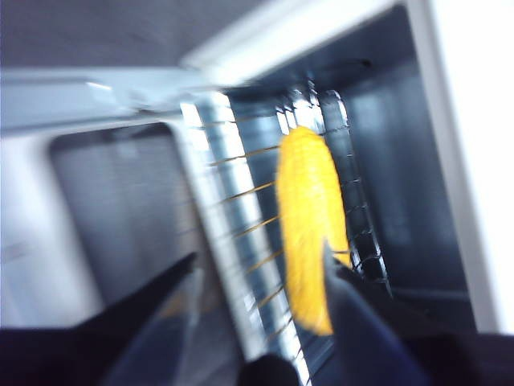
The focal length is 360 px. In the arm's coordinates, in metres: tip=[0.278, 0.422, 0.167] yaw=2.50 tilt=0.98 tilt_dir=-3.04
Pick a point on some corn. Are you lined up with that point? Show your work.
Corn: pixel (311, 209)
Spot straight below the gripper: (86, 266)
Error right in the image ≈ 0.088 m
Error up in the image ≈ 0.037 m
Image right, in the arm's axes = (cos(yaw), sin(yaw)) = (cos(2.50), sin(2.50)) = (-0.801, 0.598)
Image up, in the arm's axes = (-sin(yaw), cos(yaw)) = (-0.598, -0.801)
Move = error right · image right + error up · image up = 0.088 · (-0.801, 0.598) + 0.037 · (-0.598, -0.801) = (-0.093, 0.023) m
New position = tip + move = (0.278, 0.422) + (-0.093, 0.023) = (0.185, 0.445) m
Distance to move = √((-0.093)² + 0.023²) = 0.096 m
Lined up (within 0.02 m)? 0.096 ≥ 0.02, so no
